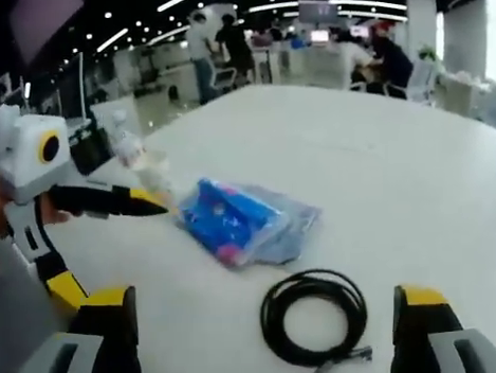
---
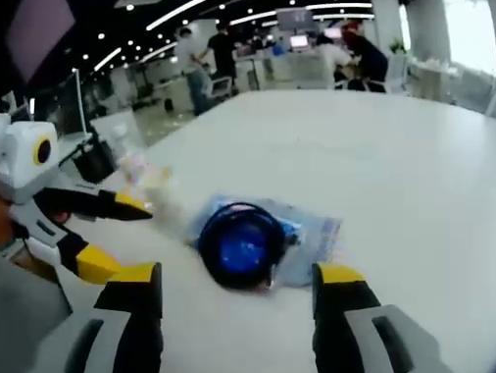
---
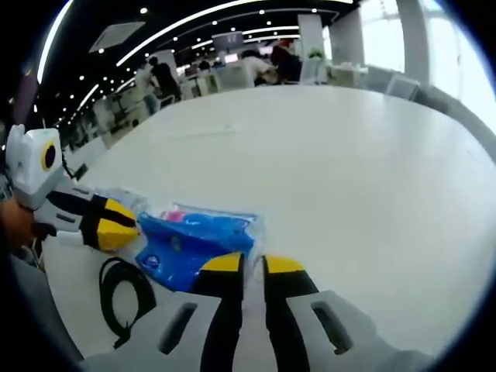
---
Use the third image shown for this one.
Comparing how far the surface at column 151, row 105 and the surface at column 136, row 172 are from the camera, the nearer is the surface at column 136, row 172.
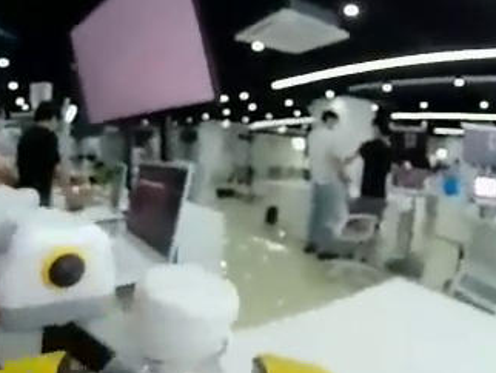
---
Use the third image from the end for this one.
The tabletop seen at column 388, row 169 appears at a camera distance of 35.0 cm.
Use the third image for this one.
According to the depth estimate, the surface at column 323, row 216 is 16.9 cm from the camera.
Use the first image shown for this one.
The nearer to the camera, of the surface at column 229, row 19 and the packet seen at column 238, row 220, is the packet seen at column 238, row 220.
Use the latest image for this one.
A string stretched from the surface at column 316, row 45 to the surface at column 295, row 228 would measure 257.1 cm.
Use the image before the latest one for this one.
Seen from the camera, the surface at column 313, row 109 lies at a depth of 42.3 cm.
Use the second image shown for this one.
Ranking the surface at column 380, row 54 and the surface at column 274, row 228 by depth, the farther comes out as the surface at column 380, row 54.
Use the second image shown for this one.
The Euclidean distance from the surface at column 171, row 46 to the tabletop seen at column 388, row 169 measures 563.3 cm.
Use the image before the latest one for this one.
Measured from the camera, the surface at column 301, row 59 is 169.2 cm away.
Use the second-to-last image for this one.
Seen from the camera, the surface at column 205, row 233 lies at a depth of 14.4 cm.
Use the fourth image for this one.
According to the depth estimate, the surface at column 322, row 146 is 379.4 cm from the camera.
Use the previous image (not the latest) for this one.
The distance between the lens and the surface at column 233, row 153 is 29.8 cm.
